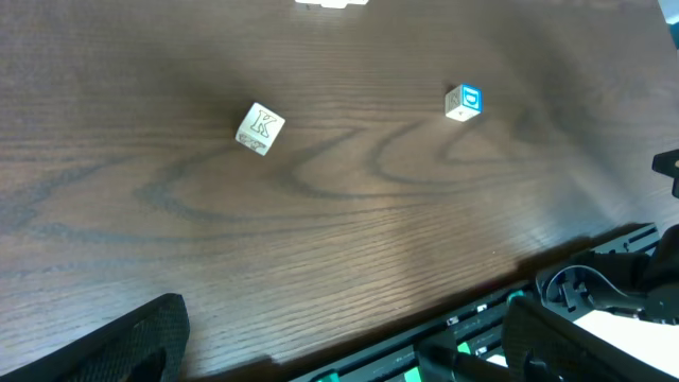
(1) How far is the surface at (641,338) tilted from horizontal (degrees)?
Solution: 1°
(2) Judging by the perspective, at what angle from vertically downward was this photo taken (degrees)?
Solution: 25°
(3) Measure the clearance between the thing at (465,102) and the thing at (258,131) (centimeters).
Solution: 21.3cm
